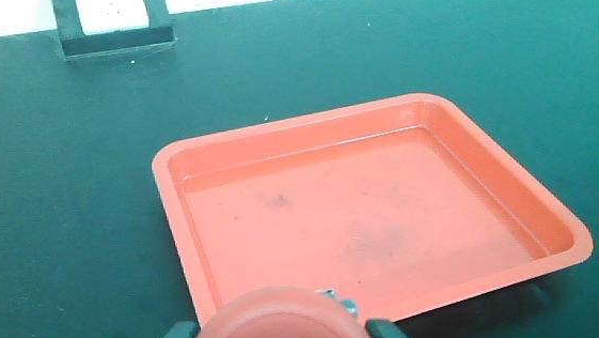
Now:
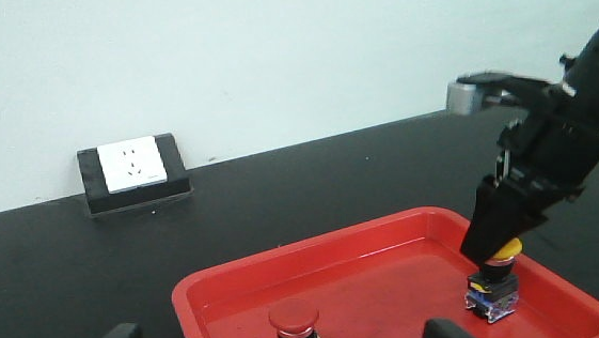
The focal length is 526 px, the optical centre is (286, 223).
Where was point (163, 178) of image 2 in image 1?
[145, 22]
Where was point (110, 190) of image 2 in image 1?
[85, 31]
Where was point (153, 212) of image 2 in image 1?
[132, 61]
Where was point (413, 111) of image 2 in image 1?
out of view
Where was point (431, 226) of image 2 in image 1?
[426, 115]
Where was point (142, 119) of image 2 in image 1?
out of view
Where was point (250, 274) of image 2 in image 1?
[234, 148]
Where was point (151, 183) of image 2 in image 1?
[130, 27]
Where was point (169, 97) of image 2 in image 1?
out of view
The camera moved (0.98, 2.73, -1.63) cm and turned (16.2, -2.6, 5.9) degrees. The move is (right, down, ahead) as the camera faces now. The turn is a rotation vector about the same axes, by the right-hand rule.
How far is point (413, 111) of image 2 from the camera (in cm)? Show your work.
Match in image 1: out of view, so can't triangulate
Depth ≈ 100.3 cm
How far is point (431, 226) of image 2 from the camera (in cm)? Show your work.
Match in image 1: (426, 115)
Lens distortion: small
Without the rotation = (426, 115) rotated by (-16.2, 2.6, -5.9) degrees = (445, 250)
Parallax in y = 250 - 226 = 24 px
Pixels from centre = 250 - 223 = 27 px
Depth = (focal length * move down - pixels from centre * move ahead) / parallax = (526 * 2.73 - 27 * (-1.63)) / 24 = (1435.98 - (-44.01)) / 24 = 1479.99 / 24 = 61.7 cm
